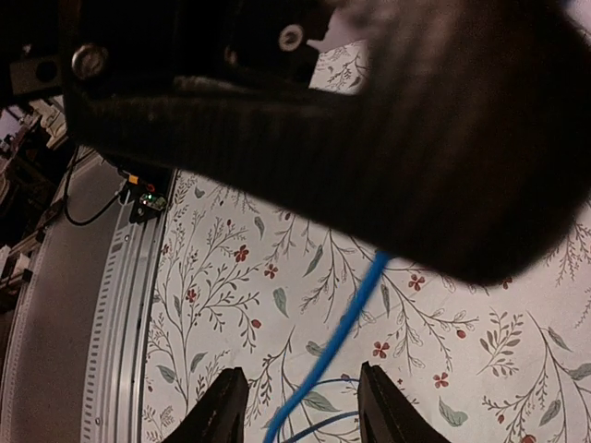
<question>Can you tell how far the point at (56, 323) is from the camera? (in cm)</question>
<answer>Maybe 43.4 cm.</answer>
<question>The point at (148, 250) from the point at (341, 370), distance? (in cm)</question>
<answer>About 31.2 cm.</answer>
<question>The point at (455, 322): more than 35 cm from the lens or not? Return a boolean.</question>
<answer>False</answer>
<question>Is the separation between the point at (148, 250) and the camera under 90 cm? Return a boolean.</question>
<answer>True</answer>
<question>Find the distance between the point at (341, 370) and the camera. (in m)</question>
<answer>It's roughly 0.233 m from the lens.</answer>
